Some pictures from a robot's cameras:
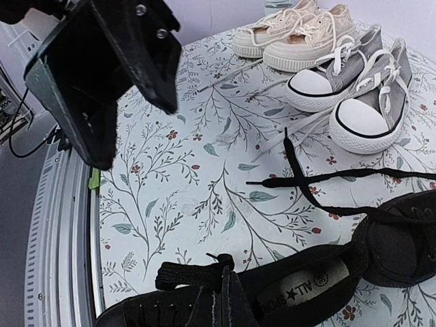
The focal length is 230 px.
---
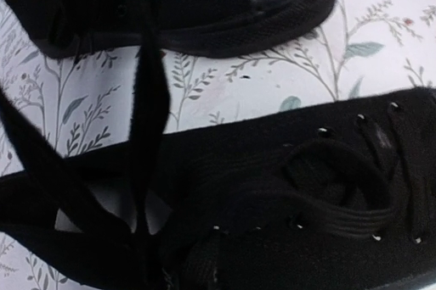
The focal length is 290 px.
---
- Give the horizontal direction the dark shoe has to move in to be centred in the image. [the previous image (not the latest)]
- Left
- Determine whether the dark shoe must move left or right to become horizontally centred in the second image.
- Left
